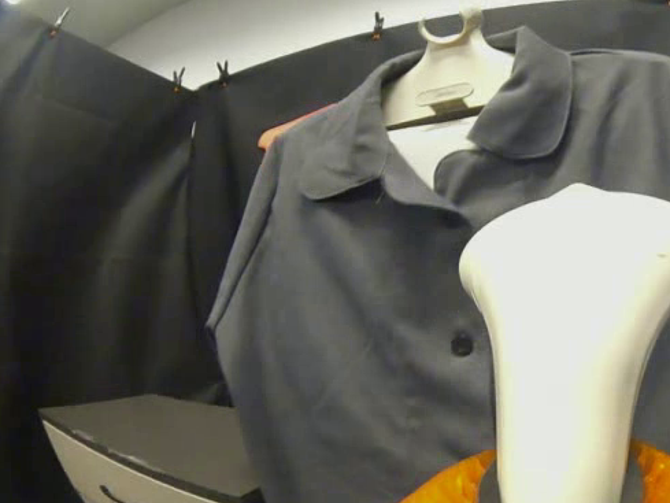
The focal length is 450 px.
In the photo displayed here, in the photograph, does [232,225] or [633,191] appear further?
[232,225]

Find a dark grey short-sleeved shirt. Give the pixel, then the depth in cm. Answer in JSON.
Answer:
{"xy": [355, 324], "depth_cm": 34.0}

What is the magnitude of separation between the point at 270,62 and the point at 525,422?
1496 mm

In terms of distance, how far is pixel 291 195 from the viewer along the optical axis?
411 millimetres

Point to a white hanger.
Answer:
(447, 78)

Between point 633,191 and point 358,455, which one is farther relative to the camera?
point 358,455

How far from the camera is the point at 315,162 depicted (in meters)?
0.404

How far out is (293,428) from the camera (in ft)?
1.142

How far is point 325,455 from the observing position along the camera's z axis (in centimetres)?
33.0

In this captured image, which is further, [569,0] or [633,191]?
[569,0]

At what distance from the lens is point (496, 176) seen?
0.998 feet

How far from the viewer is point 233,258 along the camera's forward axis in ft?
1.337

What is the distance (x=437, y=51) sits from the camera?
398mm

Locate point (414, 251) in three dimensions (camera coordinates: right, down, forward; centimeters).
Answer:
(5.8, 0.0, 32.3)

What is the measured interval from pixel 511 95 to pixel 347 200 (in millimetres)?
161

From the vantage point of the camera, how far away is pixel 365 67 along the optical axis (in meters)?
1.168

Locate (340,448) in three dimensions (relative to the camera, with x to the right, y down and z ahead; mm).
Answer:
(-11, 171, 325)

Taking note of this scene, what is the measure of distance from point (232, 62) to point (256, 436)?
5.895 ft

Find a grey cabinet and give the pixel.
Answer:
(163,489)

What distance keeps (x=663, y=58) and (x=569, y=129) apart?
0.418 ft

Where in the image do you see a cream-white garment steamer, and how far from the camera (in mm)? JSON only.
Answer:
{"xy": [574, 351], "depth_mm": 103}
